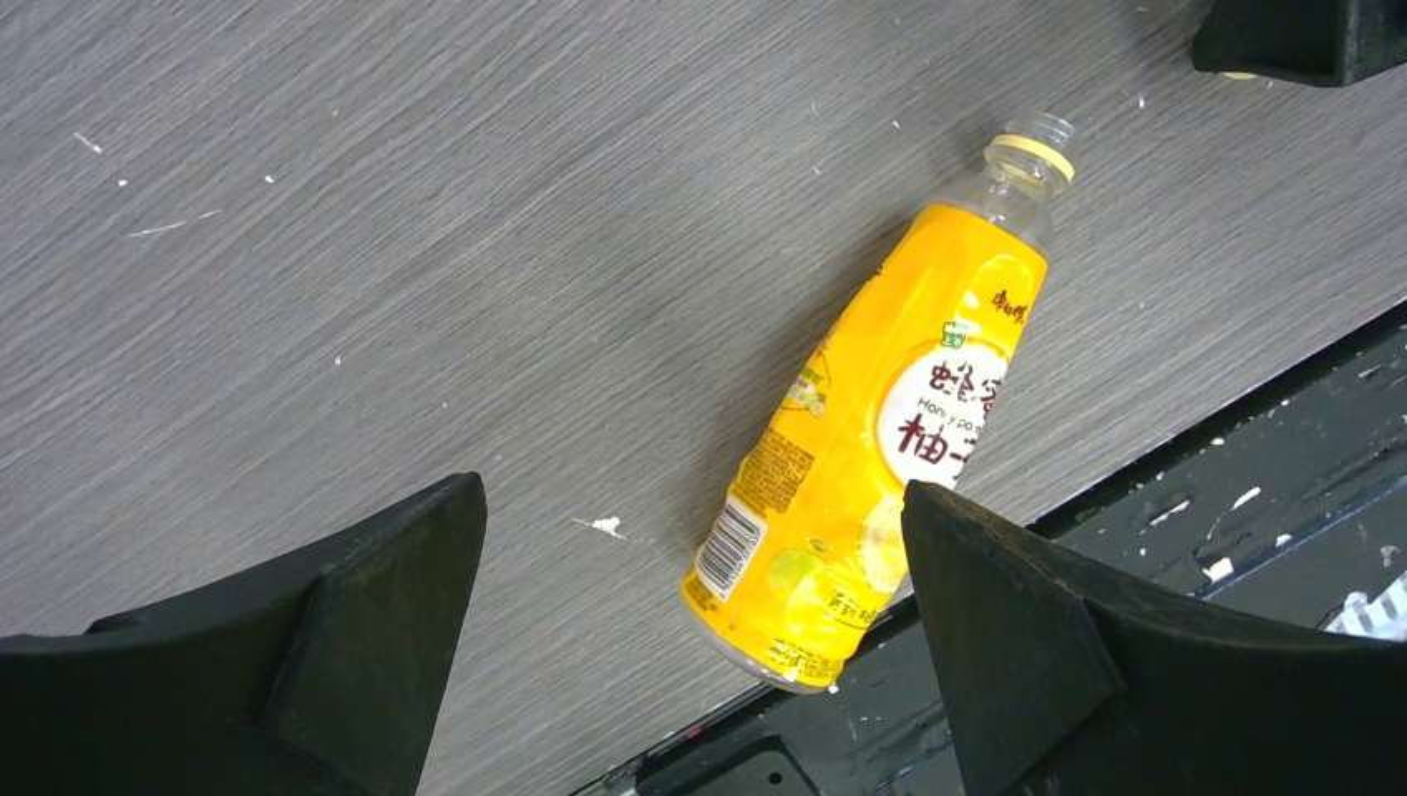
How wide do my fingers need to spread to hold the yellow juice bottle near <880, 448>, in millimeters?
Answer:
To fit around the yellow juice bottle near <880, 448>, the fingers should spread 62 millimeters.
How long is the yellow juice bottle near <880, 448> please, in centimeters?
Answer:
In the real world, the longest dimension of the yellow juice bottle near <880, 448> is about 21.4 centimeters.
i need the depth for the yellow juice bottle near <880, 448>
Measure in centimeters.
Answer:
The range from the camera to the yellow juice bottle near <880, 448> is 24.1 centimeters.
